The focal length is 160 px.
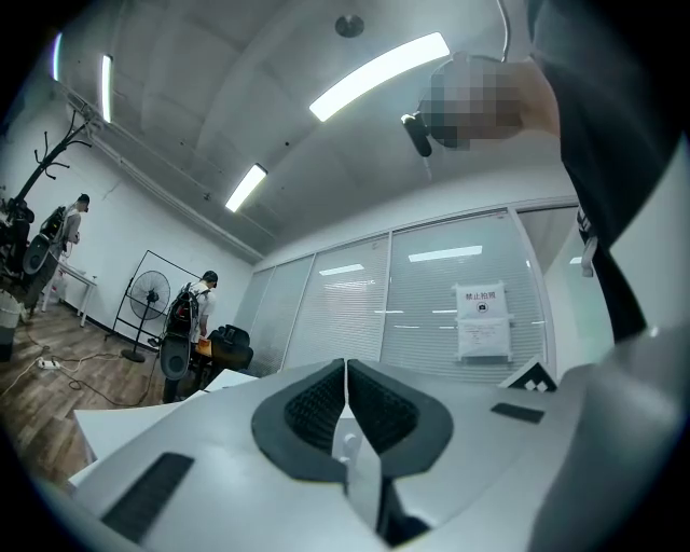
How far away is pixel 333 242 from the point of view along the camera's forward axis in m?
2.25

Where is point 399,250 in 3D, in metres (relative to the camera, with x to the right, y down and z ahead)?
(0.526, -0.250, 1.516)

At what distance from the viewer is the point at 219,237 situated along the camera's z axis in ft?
11.15

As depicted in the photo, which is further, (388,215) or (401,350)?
(388,215)

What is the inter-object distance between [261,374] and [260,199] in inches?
137.35

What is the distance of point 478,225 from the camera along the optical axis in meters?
1.13

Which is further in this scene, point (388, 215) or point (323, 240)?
point (323, 240)

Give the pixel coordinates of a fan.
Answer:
[149, 303]

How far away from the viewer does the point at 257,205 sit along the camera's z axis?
340.8cm

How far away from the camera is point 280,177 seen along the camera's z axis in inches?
107.65

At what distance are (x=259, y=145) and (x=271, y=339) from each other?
325.1 cm

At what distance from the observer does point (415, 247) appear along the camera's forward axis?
1424 millimetres

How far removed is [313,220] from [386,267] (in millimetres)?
2012

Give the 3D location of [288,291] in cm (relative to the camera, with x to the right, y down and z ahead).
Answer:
(-88.0, 23.7, 244.7)

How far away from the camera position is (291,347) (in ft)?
6.22

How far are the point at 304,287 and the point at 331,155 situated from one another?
2.09 meters

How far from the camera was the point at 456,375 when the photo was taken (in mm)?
825

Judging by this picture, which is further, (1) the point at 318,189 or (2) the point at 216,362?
(1) the point at 318,189
